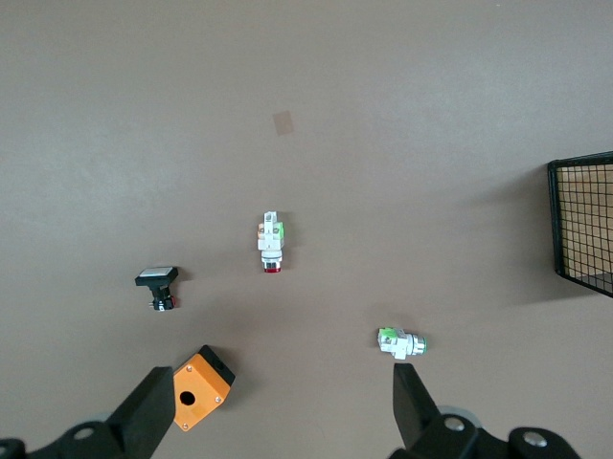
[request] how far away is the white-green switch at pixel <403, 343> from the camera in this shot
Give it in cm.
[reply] ~50.5 cm
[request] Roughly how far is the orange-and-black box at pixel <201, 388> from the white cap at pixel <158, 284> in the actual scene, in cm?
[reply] ~15.4 cm
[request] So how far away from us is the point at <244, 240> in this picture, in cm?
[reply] ~53.4 cm
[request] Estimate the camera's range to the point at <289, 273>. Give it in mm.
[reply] ~537 mm
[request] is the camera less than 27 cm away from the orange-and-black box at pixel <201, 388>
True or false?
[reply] False
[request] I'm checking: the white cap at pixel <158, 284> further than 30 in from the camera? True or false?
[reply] False
